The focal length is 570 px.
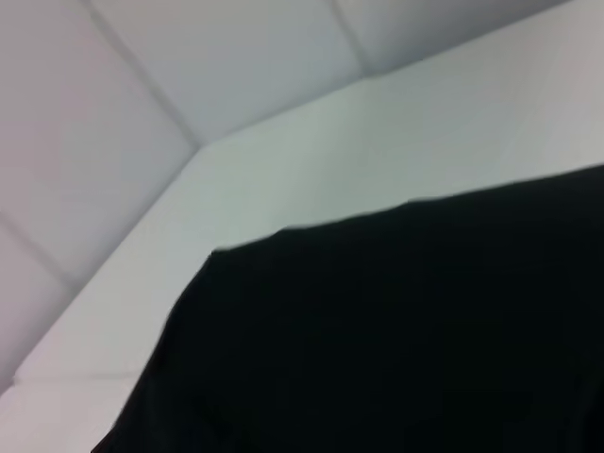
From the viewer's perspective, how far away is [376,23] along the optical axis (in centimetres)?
89.3

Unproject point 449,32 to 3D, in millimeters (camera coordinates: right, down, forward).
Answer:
(214, -295, 870)

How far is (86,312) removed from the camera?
81.2 centimetres

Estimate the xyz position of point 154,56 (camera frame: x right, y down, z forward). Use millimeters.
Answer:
(-279, -314, 1050)

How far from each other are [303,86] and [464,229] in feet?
1.92

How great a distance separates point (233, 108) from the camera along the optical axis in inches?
42.48

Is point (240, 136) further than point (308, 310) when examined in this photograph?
Yes

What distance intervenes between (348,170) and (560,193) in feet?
0.98

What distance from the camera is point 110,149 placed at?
3.297 ft

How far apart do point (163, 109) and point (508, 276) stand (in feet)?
2.79

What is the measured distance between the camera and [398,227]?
55.3 centimetres

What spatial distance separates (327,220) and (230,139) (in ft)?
1.69

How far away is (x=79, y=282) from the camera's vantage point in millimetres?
925

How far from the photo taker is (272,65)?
99.5 cm

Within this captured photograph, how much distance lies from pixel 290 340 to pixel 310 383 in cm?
6.4

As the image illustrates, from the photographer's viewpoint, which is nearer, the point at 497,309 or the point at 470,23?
the point at 497,309

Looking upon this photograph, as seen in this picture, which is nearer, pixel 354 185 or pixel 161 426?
pixel 161 426

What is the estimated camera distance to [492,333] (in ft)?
1.29

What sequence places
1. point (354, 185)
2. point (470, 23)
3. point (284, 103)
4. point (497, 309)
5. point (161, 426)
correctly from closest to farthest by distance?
point (497, 309)
point (161, 426)
point (354, 185)
point (470, 23)
point (284, 103)

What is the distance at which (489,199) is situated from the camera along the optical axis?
0.51 metres

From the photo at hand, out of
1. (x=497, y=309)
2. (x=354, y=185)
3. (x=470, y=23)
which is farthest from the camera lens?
(x=470, y=23)

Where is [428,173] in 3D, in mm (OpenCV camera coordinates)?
(129, -59, 609)

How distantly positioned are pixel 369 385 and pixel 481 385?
8.4 cm
